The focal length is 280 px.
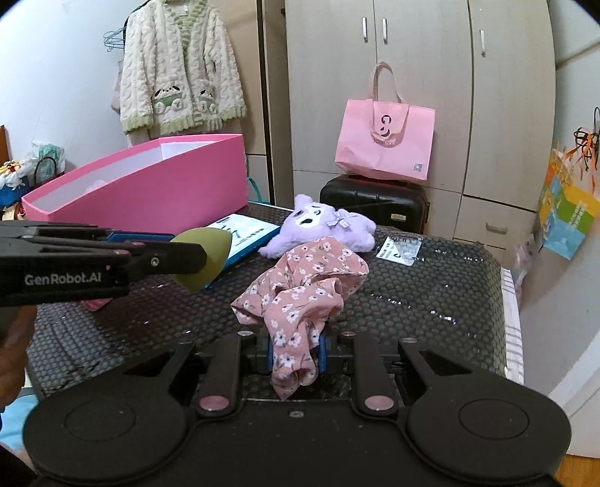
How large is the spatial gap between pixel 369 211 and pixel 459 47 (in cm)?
70.3

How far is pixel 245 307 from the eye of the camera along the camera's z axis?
5.44 inches

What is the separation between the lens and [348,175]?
0.968 m

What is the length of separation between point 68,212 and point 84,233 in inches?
2.43

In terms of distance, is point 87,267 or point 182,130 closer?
point 87,267

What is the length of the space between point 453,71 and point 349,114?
423 millimetres

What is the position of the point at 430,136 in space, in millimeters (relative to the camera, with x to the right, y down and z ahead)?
(426, -391, 750)

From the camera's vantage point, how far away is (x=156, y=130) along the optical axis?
90.5 centimetres

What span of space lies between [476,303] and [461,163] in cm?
85.7

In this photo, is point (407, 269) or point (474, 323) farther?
point (407, 269)

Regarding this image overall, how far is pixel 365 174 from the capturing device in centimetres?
90.4

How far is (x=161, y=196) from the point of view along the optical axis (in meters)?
0.274

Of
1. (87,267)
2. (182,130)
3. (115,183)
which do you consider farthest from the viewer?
(182,130)

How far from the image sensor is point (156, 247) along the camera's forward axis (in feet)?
0.424

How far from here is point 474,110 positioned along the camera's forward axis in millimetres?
719

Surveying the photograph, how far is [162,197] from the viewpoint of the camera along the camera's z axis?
0.904 feet

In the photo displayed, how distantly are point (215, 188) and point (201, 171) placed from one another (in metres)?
0.038

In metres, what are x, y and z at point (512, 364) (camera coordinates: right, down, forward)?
(0.176, 0.085, 0.164)

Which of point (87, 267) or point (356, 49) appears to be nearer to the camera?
point (87, 267)

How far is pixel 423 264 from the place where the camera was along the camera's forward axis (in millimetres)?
266

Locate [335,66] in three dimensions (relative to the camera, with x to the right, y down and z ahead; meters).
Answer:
(0.146, -0.714, 0.848)

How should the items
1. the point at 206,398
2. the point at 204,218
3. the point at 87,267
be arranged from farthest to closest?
the point at 204,218
the point at 87,267
the point at 206,398

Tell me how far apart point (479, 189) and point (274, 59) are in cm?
104.9
